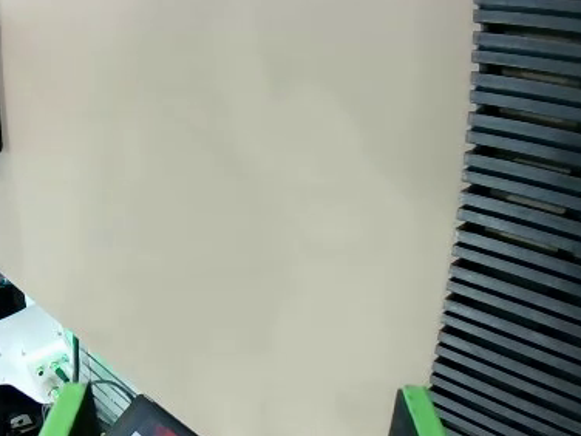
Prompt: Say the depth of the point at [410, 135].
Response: 256 millimeters.

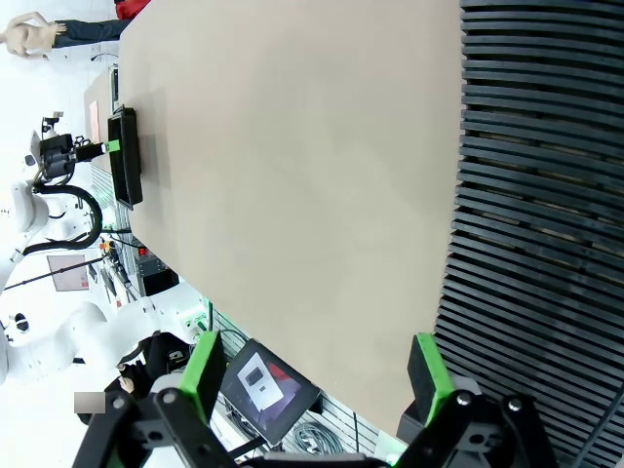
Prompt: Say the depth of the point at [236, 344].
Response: 900 millimeters.

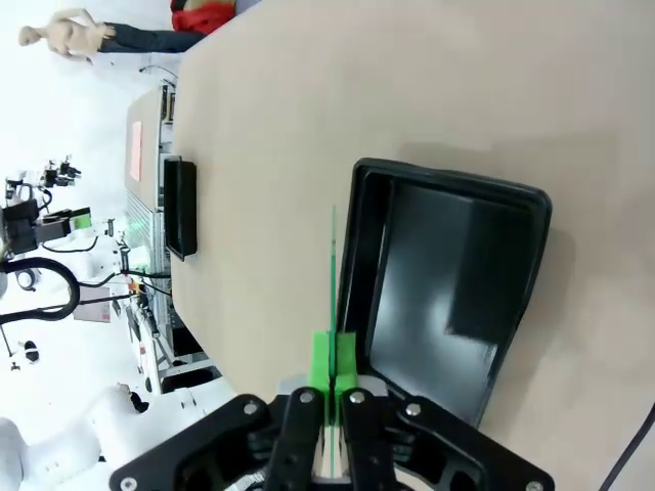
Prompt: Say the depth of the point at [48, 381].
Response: 2465 millimeters.

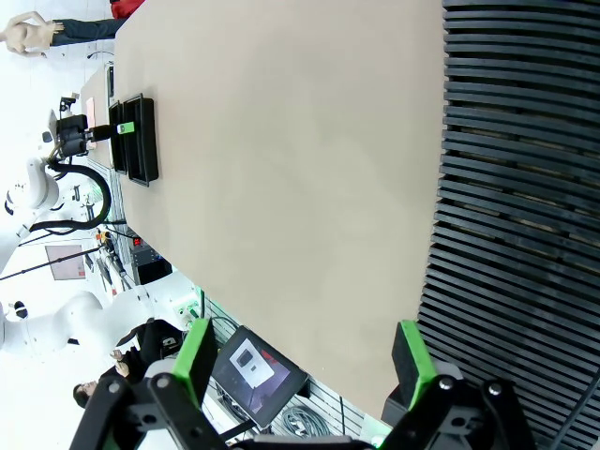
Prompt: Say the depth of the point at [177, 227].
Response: 622 millimeters.

